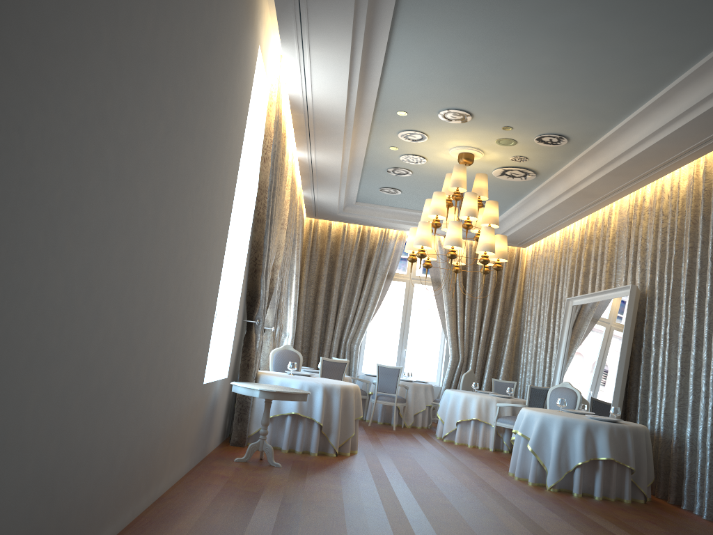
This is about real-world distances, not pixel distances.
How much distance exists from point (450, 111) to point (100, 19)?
18.6 ft

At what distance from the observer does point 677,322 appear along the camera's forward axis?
25.2 ft

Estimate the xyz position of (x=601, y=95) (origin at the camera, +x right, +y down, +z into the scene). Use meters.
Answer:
(2.66, -1.86, 6.70)

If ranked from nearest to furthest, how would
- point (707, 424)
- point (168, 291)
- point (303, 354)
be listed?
point (168, 291) < point (707, 424) < point (303, 354)

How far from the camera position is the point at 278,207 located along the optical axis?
8031mm

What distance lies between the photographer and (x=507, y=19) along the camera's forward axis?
550 centimetres

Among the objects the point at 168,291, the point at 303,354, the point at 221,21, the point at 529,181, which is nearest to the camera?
the point at 168,291

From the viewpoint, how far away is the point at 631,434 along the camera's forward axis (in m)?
6.96

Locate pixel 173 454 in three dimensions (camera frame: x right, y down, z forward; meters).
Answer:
(-1.41, 1.44, 4.77)

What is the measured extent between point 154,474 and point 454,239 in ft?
16.4

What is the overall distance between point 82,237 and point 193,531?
2.18m

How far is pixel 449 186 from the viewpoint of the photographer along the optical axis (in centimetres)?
866

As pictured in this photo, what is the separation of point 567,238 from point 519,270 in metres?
2.19

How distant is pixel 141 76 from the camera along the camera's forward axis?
2962 millimetres

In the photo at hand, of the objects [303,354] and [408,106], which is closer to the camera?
[408,106]

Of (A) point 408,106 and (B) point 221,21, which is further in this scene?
(A) point 408,106

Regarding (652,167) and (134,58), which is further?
(652,167)

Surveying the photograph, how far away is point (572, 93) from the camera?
6746 millimetres

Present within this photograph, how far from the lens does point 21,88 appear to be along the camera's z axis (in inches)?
76.0

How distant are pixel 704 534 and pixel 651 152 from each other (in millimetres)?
4218

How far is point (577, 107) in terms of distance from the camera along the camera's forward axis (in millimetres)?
7068

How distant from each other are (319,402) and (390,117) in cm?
375

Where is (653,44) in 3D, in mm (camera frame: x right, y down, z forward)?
(2687, -2019, 5587)
